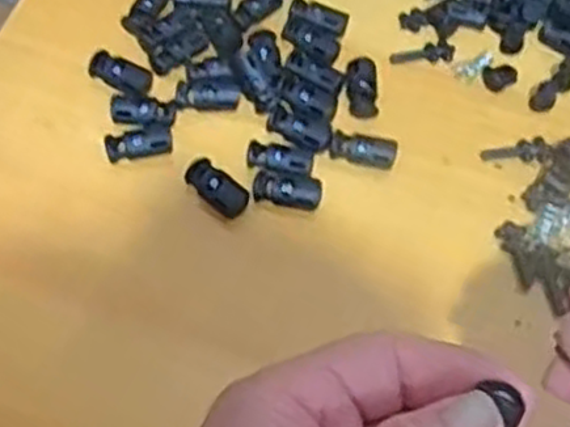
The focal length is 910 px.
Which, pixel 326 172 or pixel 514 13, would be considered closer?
pixel 326 172

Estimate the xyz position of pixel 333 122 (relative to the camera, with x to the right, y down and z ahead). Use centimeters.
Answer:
(2.1, -3.9, 38.7)

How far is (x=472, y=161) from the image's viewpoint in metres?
0.384

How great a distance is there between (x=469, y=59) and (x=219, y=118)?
0.117m

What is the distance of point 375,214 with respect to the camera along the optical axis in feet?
1.209

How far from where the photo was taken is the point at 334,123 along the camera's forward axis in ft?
1.269

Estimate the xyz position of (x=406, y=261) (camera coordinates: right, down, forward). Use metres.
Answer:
(0.048, 0.019, 0.359)

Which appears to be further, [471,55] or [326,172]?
[471,55]

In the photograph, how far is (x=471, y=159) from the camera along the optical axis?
38.4 centimetres

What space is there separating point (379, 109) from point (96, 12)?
0.442 feet

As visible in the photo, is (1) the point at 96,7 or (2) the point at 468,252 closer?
(2) the point at 468,252

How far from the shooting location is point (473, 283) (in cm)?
35.5

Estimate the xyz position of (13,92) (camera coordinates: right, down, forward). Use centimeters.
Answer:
(-11.7, -5.2, 39.2)

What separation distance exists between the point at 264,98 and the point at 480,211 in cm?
10.2

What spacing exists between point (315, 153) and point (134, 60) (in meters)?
0.093

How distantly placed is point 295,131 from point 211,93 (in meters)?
0.042

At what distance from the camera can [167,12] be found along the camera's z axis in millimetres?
411

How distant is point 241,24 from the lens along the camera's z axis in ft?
1.337

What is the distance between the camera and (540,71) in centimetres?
40.5

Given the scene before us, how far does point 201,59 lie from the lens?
39.9 centimetres

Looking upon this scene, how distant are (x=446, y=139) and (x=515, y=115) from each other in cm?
3.4
